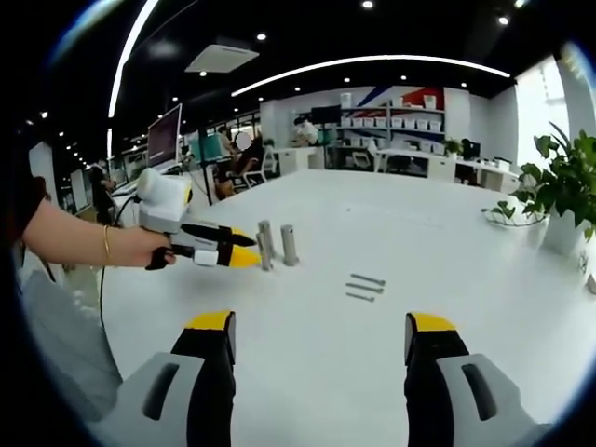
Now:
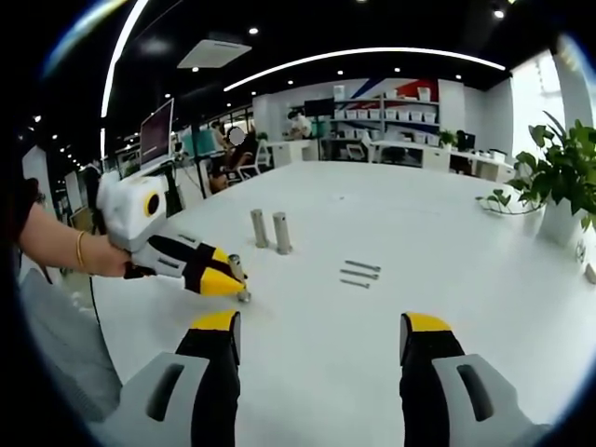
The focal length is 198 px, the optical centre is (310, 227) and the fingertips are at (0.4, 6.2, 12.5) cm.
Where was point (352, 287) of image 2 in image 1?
[357, 301]
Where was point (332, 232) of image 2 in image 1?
[338, 244]
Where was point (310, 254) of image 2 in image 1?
[316, 265]
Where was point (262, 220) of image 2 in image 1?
[269, 231]
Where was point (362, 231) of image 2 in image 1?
[368, 243]
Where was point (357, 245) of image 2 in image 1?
[362, 256]
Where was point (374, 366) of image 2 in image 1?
[376, 376]
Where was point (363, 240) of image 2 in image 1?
[369, 253]
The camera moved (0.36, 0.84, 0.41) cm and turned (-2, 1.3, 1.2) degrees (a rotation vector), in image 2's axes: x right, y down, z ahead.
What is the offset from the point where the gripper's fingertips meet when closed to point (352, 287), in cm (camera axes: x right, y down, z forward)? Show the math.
In image 1: (357, 301)
Lens distortion: small
Without the rotation = (357, 301) rotated by (2, -1.3, -1.2) degrees = (353, 292)
Shift in y = 292 − 287 = 5 px, too small to triangulate
Estimated depth ≈ 23.3 cm
Right of the camera ≈ 5.2 cm
Down from the camera ≈ 7.5 cm
From the fingertips = (right, down, depth) − fingertips = (5.2, 7.5, 23.3) − (0.4, 6.2, 12.5) = (4.8, 1.3, 10.8) cm
Is that point where the fingertips would close? no
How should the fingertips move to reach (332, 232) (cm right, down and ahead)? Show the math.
In image 1: (338, 244)
Lens distortion: small
Without the rotation = (338, 244) rotated by (2, -1.3, -1.2) degrees = (334, 236)
Shift in y = 236 − 232 = 4 px, too small to triangulate
Estimated depth ≈ 36.2 cm
Right of the camera = (x − centre x) × depth / focal length = (332 − 310) × 36.2 / 198 = 4.0 cm
Down from the camera = (y − centre y) × depth / focal length = (232 − 227) × 36.2 / 198 = 0.9 cm
From the fingertips = (right, down, depth) − fingertips = (4.0, 0.9, 36.2) − (0.4, 6.2, 12.5) = (3.6, -5.3, 23.7) cm
Is that point where the fingertips would close? no
